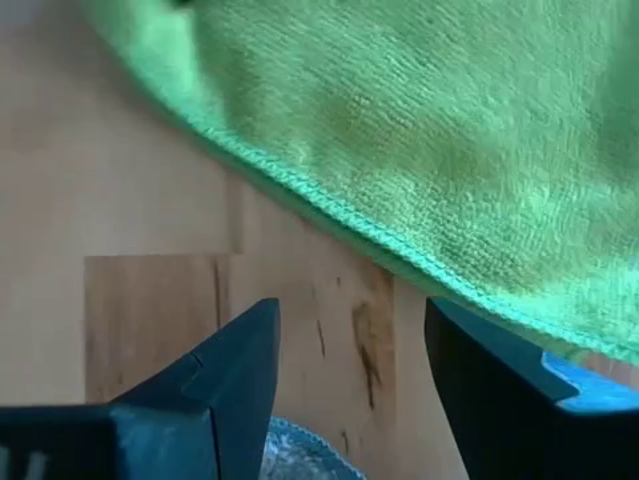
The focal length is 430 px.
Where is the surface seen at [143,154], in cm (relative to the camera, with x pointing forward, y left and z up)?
(12.0, 4.9, 2.4)

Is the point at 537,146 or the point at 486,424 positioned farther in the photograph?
the point at 537,146

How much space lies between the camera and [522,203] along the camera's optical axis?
0.134 meters

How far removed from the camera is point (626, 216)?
138 millimetres

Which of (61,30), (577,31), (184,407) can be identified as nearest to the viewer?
(184,407)

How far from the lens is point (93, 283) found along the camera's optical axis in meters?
0.117

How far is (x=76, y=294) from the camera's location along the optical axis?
0.381 ft

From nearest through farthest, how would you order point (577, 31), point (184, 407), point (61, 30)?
point (184, 407) → point (61, 30) → point (577, 31)

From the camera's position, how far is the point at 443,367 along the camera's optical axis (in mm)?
93

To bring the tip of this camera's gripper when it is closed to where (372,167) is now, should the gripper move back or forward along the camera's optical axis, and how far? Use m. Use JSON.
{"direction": "forward", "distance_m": 0.019}

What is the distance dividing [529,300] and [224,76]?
0.113 m

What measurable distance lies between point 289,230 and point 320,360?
38 millimetres

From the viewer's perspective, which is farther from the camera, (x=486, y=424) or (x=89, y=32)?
(x=89, y=32)

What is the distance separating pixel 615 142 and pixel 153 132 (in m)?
0.143

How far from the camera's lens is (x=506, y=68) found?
0.443 ft

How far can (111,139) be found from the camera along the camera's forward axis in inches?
4.68

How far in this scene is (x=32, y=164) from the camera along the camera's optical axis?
11.6 centimetres

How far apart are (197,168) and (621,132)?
5.26 inches

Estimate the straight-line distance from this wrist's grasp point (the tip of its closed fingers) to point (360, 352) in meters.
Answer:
0.022

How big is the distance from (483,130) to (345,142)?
0.143 ft

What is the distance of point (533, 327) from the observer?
132 mm

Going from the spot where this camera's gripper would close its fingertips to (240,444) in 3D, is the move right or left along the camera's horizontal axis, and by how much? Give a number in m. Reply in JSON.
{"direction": "left", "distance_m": 0.022}

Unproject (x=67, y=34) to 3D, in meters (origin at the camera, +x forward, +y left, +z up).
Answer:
(0.118, 0.070, 0.057)

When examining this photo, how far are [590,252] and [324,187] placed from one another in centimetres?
8.7

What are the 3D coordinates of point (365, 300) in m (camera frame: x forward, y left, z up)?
(0.127, -0.013, -0.018)

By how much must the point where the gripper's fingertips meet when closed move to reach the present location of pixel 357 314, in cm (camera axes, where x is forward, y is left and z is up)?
(1.7, -0.2, -0.3)
